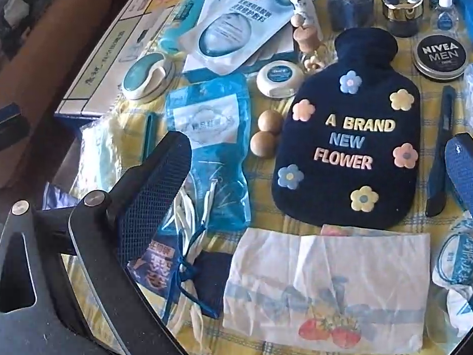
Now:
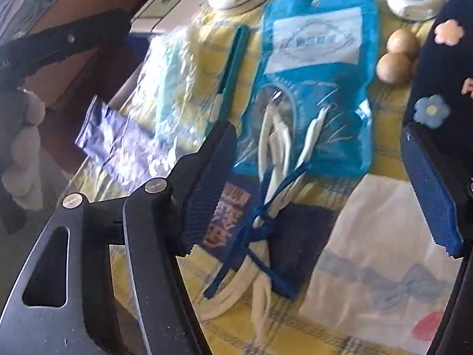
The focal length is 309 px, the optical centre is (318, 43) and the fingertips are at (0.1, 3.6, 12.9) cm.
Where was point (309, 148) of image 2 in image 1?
[207, 213]
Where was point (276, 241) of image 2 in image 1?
[198, 280]
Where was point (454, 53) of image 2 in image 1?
[307, 127]
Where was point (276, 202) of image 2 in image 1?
[191, 253]
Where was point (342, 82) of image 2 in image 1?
[225, 160]
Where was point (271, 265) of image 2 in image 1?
[198, 297]
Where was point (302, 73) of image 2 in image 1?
[198, 154]
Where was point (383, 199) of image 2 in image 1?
[261, 244]
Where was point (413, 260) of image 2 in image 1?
[285, 284]
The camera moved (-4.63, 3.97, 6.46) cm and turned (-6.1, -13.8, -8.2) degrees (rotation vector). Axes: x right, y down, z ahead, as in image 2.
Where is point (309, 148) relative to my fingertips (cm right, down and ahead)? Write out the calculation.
In image 1: (207, 213)
Lens distortion: too large to triangulate
Estimated depth ≈ 17.2 cm
Right of the camera ≈ -0.5 cm
Down from the camera ≈ 6.1 cm
Offset = (right, down, depth) − fingertips = (-0.5, 6.1, 17.2) − (0.1, 3.6, 12.9) = (-0.6, 2.5, 4.3) cm
Would closing now pinch that exact spot? no
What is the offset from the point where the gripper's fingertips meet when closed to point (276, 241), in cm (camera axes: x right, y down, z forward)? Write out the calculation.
In image 1: (198, 280)
Lens distortion: too large to triangulate
Estimated depth ≈ 14.3 cm
Right of the camera ≈ -2.3 cm
Down from the camera ≈ 10.9 cm
Offset = (right, down, depth) − fingertips = (-2.3, 10.9, 14.3) − (0.1, 3.6, 12.9) = (-2.4, 7.3, 1.4) cm
Would closing now pinch that exact spot? no
